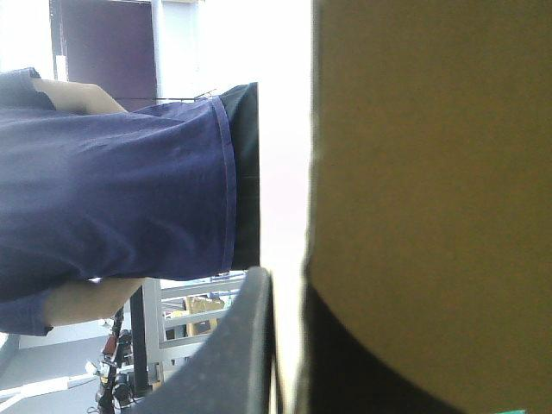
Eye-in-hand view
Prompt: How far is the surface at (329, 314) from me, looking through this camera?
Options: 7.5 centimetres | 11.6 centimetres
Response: 7.5 centimetres

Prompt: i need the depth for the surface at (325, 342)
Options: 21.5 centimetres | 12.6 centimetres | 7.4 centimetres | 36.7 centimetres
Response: 7.4 centimetres

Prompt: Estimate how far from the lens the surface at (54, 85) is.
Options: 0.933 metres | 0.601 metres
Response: 0.933 metres

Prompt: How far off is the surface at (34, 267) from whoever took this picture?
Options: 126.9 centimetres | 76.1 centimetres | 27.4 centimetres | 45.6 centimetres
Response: 76.1 centimetres

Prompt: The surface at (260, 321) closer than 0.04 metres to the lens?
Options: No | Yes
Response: No

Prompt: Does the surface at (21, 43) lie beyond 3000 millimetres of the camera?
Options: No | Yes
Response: Yes

